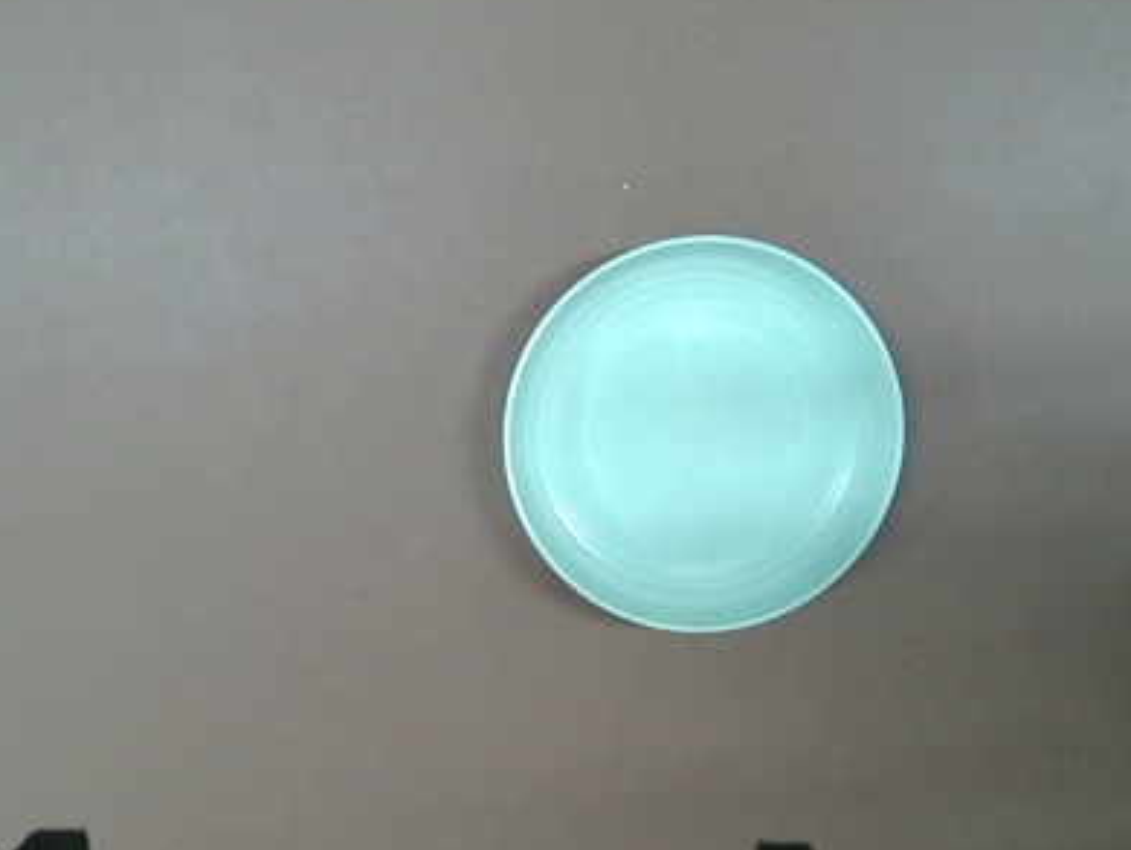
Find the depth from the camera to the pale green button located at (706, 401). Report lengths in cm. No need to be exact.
Around 54 cm.
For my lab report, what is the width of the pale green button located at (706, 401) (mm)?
Probably around 185 mm.
